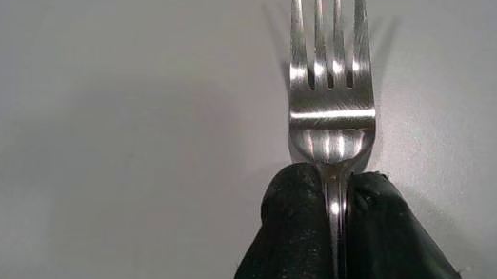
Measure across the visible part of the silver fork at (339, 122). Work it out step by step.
Actual span ≈ 2.5 cm
Edge pixels: (289, 124), (375, 121)
Span in the image = sqrt((375 - 289)^2 + (124 - 121)^2) = 86 px
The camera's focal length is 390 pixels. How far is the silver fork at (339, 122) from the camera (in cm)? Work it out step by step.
Depth = focal length * actual span / span in the image = 390 * 2.5 / 86 = 11.3 cm
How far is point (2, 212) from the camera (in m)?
0.11
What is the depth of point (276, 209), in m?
0.09
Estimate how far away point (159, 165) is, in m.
0.12
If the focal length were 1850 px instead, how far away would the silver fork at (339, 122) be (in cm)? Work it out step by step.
Depth = focal length * actual span / span in the image = 1850 * 2.5 / 86 = 53.8 cm
